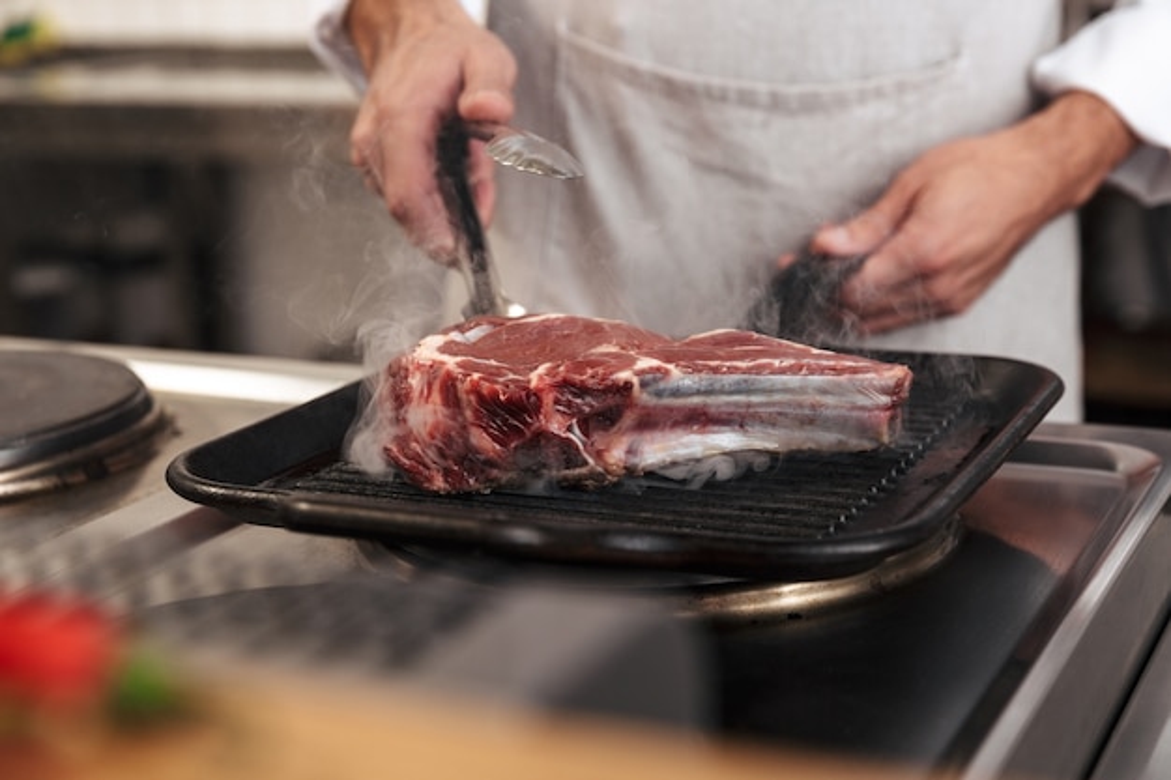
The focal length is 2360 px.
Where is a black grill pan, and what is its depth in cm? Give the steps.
Position in the image: (653, 511)
Edges: (174, 489), (997, 466)
Apparent span = sqrt((997 - 174)**2 + (489 - 466)**2) = 823 px
Real span ~ 28.9 cm
Distance from the camera = focal length * real span / apparent span = 2360 * 28.9 / 823 = 82.9 cm
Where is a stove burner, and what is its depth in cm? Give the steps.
Position in the image: (683, 584)
Edges: (369, 562), (936, 567)
Apparent span = sqrt((936 - 369)**2 + (567 - 562)**2) = 567 px
Real span ~ 19.0 cm
Distance from the camera = focal length * real span / apparent span = 2360 * 19.0 / 567 = 79.1 cm
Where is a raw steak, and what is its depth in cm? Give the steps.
Position in the image: (620, 401)
Edges: (380, 408), (908, 390)
Apparent span = sqrt((908 - 380)**2 + (408 - 390)**2) = 528 px
Real span ~ 19.5 cm
Distance from the camera = focal length * real span / apparent span = 2360 * 19.5 / 528 = 87.2 cm
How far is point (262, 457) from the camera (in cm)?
88.5
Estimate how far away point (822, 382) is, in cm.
88.0
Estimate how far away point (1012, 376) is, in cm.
94.7
